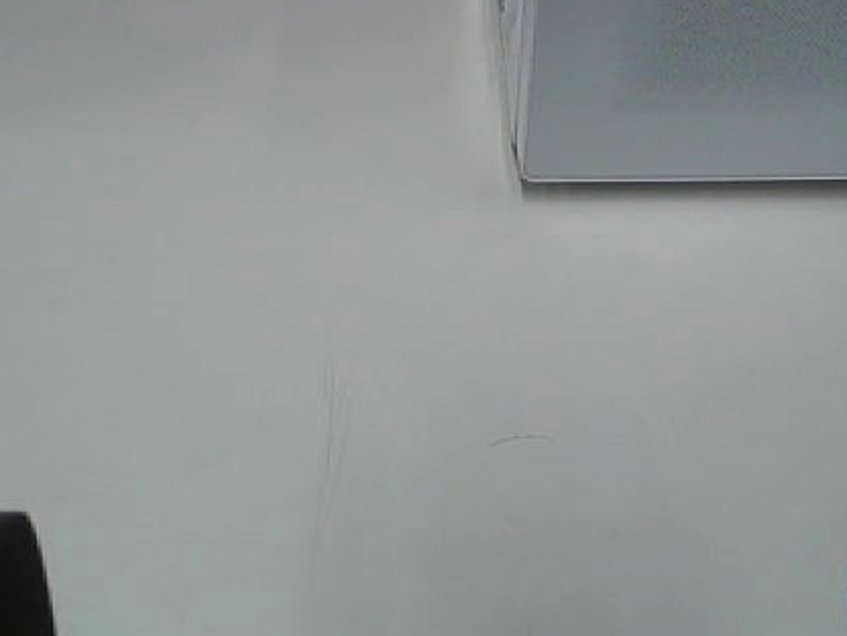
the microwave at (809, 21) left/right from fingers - Right 16.8 centimeters
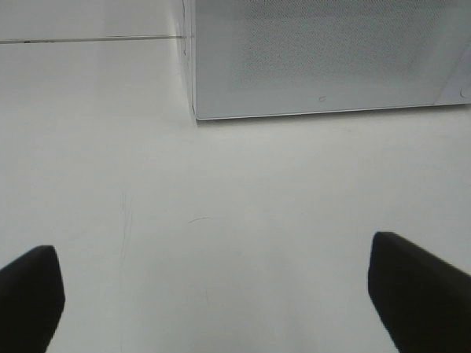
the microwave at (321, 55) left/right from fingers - Right 13.6 centimeters
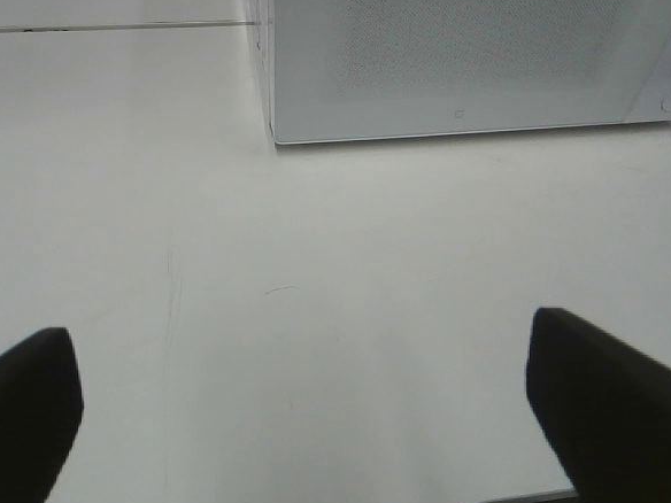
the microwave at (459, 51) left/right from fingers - Right 13.6 centimeters
